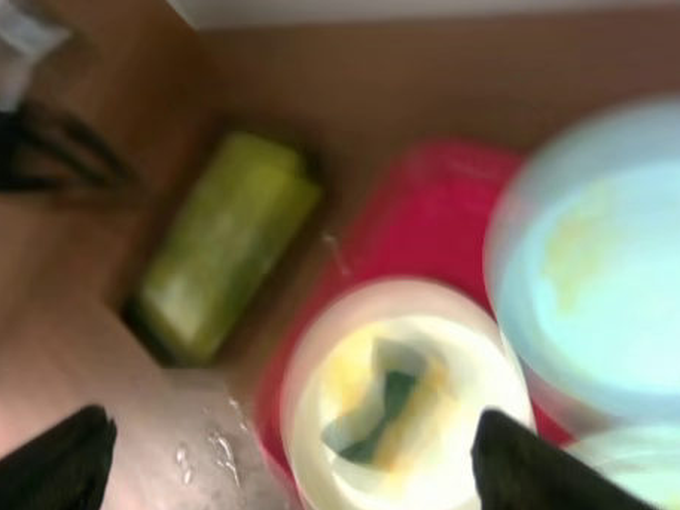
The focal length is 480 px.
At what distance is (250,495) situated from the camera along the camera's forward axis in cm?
40.6

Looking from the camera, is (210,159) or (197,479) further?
(210,159)

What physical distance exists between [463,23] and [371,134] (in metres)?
0.147

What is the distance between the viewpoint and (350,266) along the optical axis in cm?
45.0

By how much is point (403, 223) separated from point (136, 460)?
367mm

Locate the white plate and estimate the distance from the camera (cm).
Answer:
[444, 433], 34.9 cm

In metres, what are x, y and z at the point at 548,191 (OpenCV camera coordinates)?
(0.145, -0.045, 0.353)

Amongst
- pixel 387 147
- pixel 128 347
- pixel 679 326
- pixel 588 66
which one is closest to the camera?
pixel 679 326

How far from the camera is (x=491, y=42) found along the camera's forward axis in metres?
0.477

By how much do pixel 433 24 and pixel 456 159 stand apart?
0.194m

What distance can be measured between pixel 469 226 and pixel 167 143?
0.500 m

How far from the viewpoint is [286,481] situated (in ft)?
1.280

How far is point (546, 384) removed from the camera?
328 mm

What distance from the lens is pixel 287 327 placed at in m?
0.459

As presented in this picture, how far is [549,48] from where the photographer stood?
17.38 inches

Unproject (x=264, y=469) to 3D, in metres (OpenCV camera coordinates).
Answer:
(-0.066, 0.184, 0.410)

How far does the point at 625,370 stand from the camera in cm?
31.0

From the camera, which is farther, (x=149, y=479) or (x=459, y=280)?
(x=149, y=479)
